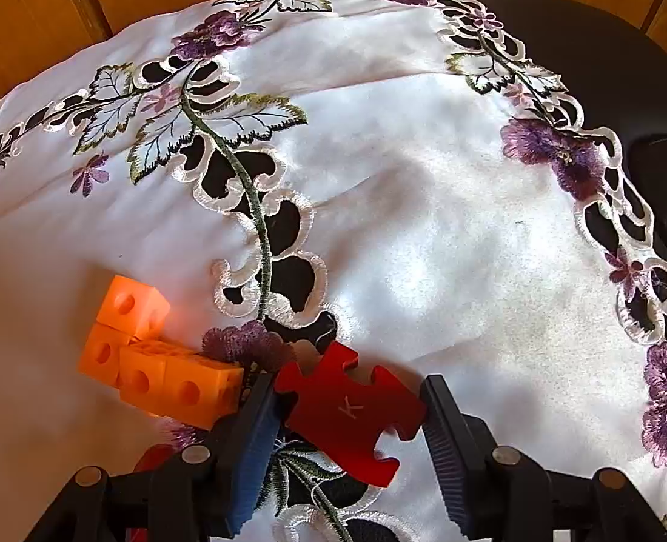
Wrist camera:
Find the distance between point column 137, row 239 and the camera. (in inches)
5.9 in

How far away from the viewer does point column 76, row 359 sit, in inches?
5.1 in

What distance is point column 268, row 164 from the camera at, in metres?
0.162 m

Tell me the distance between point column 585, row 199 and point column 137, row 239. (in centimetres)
21.2 cm

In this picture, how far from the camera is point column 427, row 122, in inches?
6.7 in

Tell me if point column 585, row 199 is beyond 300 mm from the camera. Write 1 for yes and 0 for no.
0

